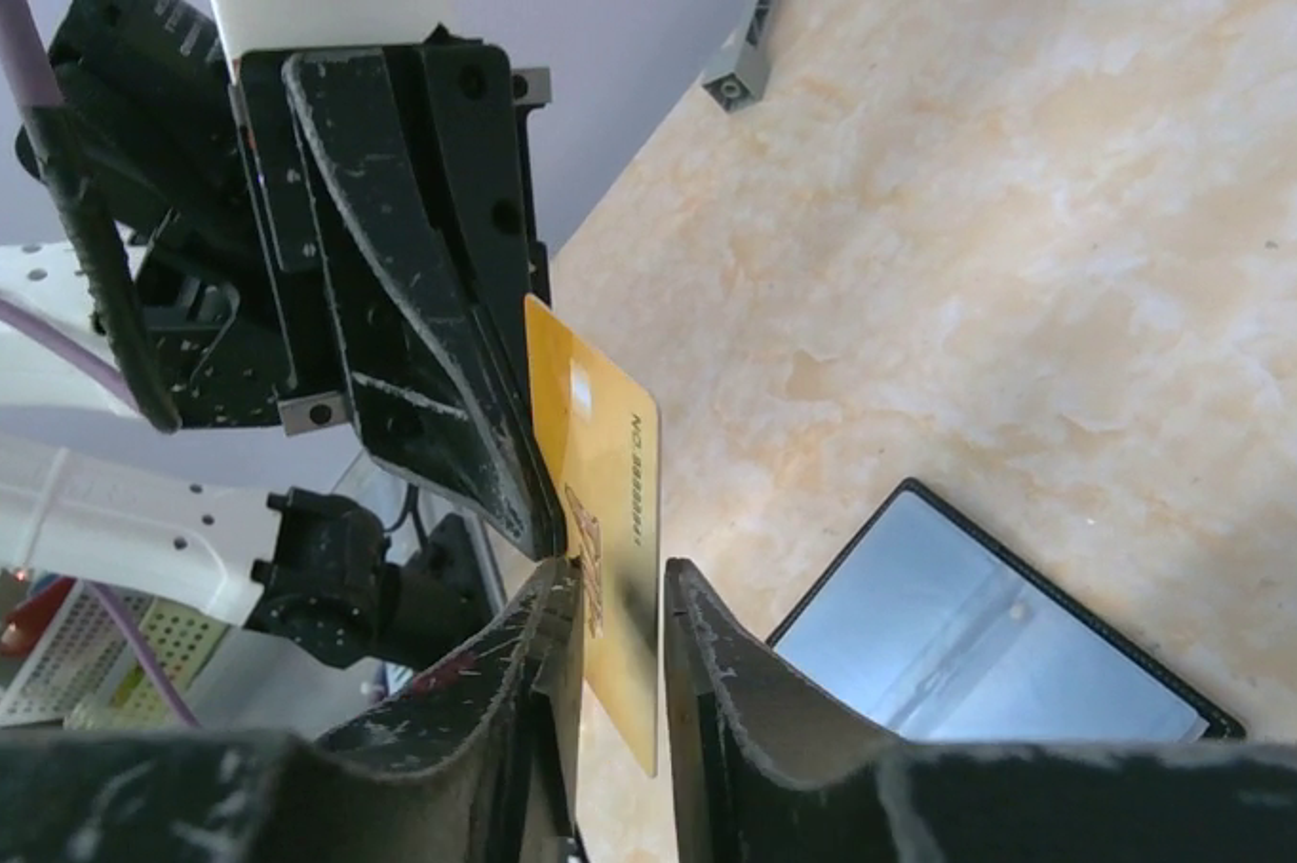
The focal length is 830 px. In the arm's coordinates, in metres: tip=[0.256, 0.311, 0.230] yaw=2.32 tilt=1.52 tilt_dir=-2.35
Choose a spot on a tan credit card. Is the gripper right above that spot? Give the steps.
Tan credit card: at (592, 403)
Going straight down, the gripper lands at: (626, 578)
Offset right in the image ≈ 0.009 m (as if seen from straight overhead; perspective puts the point's pixel left of the landing spot)
Offset up in the image ≈ 0.026 m
Image right, in the arm's axes = (cos(yaw), sin(yaw)) = (cos(2.32), sin(2.32)) = (-0.681, 0.732)
Image up, in the arm's axes = (-sin(yaw), cos(yaw)) = (-0.732, -0.681)
Move = offset right · image right + offset up · image up = 0.009 · (-0.681, 0.732) + 0.026 · (-0.732, -0.681) = (-0.025, -0.011) m
Target = tip + move = (0.256, 0.311) + (-0.025, -0.011) = (0.231, 0.300) m
Length of the move = √((-0.025)² + (-0.011)²) = 0.027 m
Lined up (within 0.02 m)? 0.027 ≥ 0.02, so no
